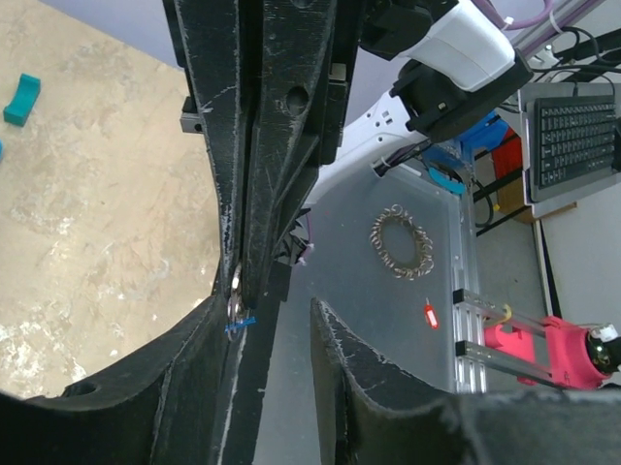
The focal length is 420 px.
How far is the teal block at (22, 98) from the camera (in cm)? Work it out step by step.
Real size ~ 7.9 cm
Opposite edges: (11, 123), (34, 76)
Size in the image = sqrt((34 - 11)**2 + (123 - 76)**2) = 52 px
Distance from the camera = focal length * real size / size in the image = 420 * 7.9 / 52 = 63.8 cm
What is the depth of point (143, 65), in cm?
75.1
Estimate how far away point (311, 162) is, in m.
0.197
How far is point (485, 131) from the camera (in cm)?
109.4
